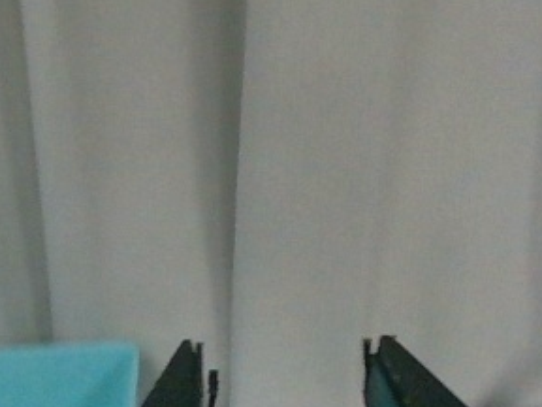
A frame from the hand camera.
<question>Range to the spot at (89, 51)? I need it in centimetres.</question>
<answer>About 36.3 cm</answer>
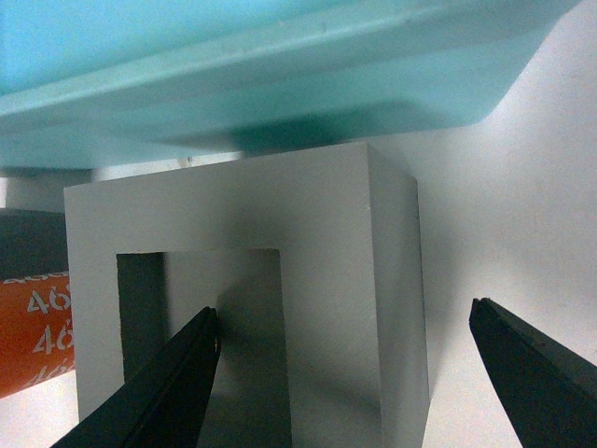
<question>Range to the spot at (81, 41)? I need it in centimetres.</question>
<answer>About 22.1 cm</answer>
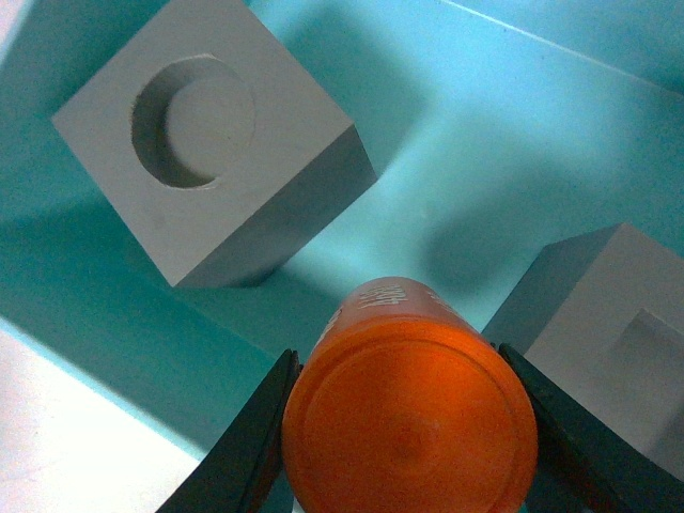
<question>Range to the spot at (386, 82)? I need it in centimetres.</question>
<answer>About 23.8 cm</answer>
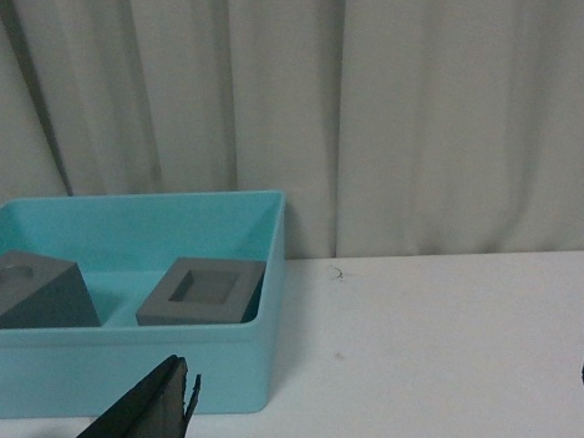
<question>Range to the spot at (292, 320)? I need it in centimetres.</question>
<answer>About 51.9 cm</answer>
